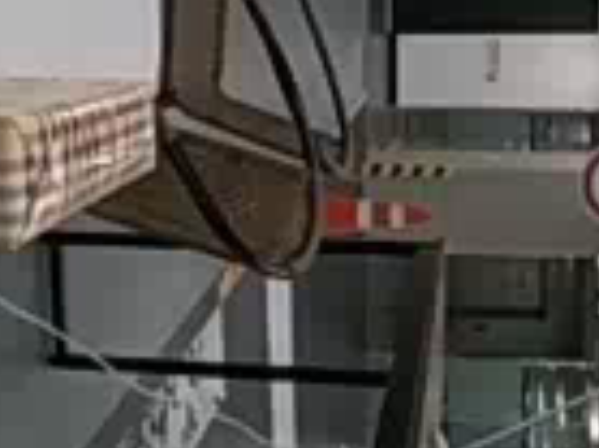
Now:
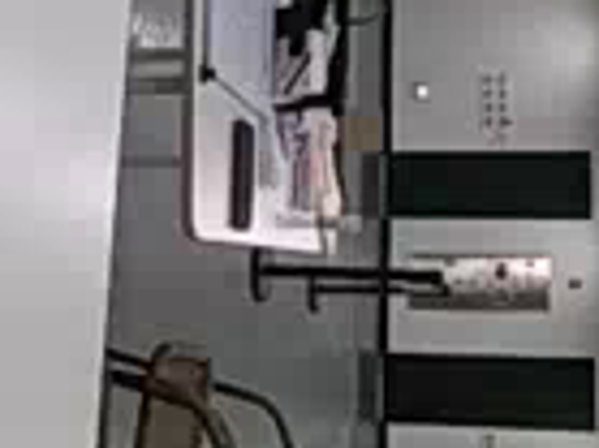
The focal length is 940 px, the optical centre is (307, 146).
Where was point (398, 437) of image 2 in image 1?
[407, 46]
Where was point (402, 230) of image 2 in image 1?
out of view
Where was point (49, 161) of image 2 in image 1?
out of view
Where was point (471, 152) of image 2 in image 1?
out of view
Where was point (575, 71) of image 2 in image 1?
out of view
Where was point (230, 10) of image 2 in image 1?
out of view
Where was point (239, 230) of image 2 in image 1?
out of view
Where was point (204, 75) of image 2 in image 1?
out of view
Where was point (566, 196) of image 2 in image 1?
out of view
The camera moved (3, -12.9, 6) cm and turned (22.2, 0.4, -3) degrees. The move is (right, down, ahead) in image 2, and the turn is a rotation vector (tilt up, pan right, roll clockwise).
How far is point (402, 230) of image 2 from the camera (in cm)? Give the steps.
Same point in image 1: out of view, so can't triangulate
Estimated depth ≈ 898.2 cm
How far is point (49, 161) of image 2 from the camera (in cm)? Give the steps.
Same point in image 1: out of view, so can't triangulate
Estimated depth ≈ 52.2 cm
